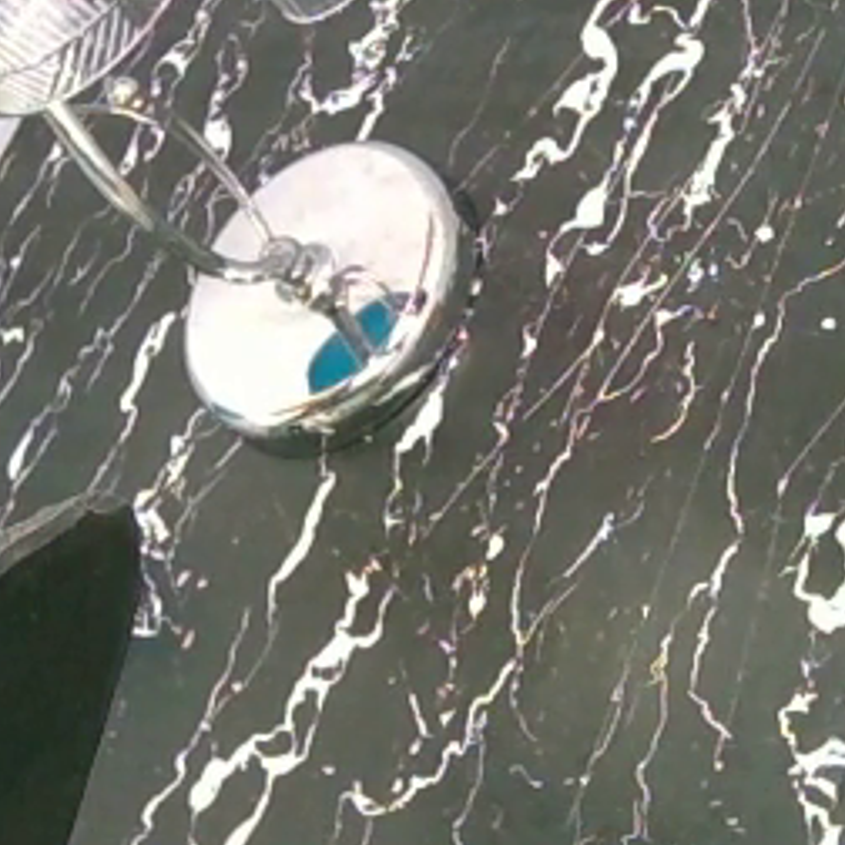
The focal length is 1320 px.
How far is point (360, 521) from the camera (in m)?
0.526
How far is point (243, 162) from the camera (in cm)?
66.0
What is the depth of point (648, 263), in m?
0.513
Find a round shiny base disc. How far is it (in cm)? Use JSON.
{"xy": [273, 367], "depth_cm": 55.6}
